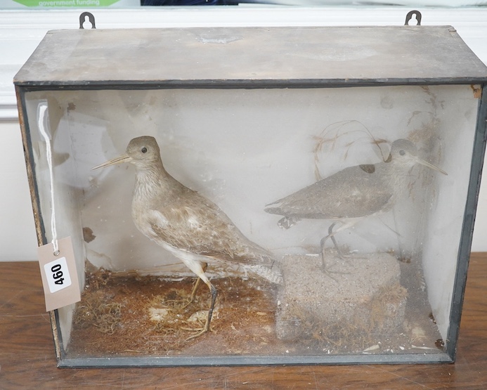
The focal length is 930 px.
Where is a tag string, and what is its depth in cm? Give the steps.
Pixel: (50, 174)
Endpoints: (42, 102), (56, 254)
Apparent span = √((56 - 42)² + (254 - 102)²) = 153 px
Physical span ≈ 16.1 cm
Distance = focal length × physical span / apparent span = 930 × 16.1 / 153 = 97.9 cm
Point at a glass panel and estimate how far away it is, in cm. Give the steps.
Pixel: (268, 215)
Endpoints: (43, 218), (461, 215)
Apparent span = √((461 - 43)² + (218 - 215)²) = 418 px
Physical span ≈ 48.7 cm
Distance = focal length × physical span / apparent span = 930 × 48.7 / 418 = 108.4 cm
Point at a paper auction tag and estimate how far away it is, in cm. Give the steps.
Pixel: (59, 275)
Endpoints: (57, 241), (62, 306)
Apparent span = √((62 - 57)² + (306 - 241)²) = 65 px
Physical span ≈ 7.2 cm
Distance = focal length × physical span / apparent span = 930 × 7.2 / 65 = 103.0 cm
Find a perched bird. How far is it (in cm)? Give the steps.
Pixel: (187, 221)
Endpoints: (121, 156), (280, 282)
Apparent span = √((280 - 121)² + (282 - 156)²) = 203 px
Physical span ≈ 23.8 cm
Distance = focal length × physical span / apparent span = 930 × 23.8 / 203 = 109.0 cm
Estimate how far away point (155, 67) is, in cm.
97.6
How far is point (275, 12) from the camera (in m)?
1.25
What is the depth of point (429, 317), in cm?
108.7
